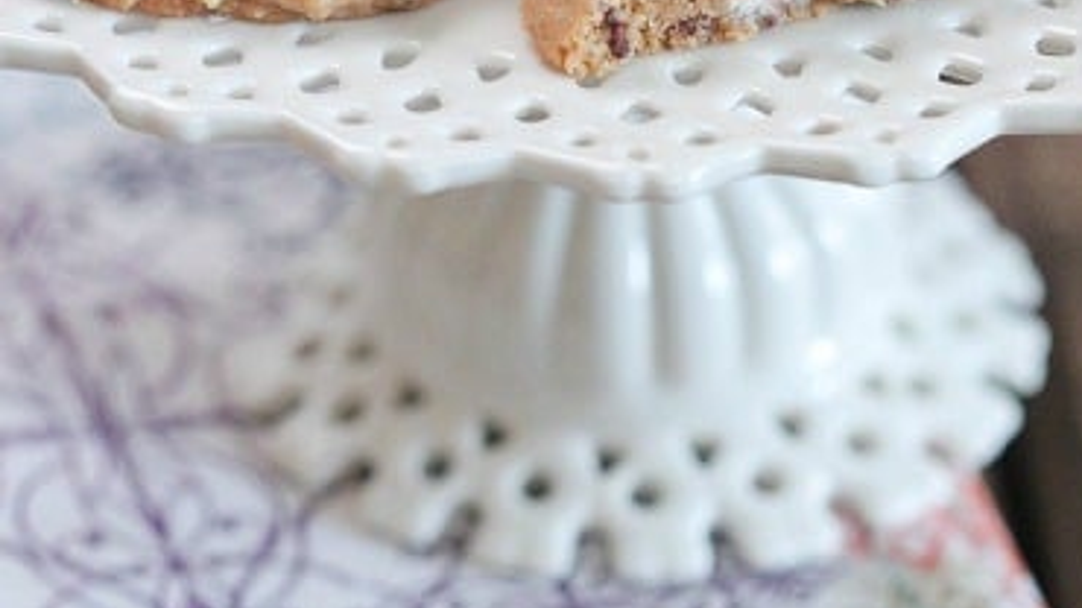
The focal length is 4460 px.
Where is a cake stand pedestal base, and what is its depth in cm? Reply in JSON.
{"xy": [650, 369], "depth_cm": 67.9}
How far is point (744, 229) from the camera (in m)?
0.675
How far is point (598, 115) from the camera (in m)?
0.551
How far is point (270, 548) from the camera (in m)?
0.664
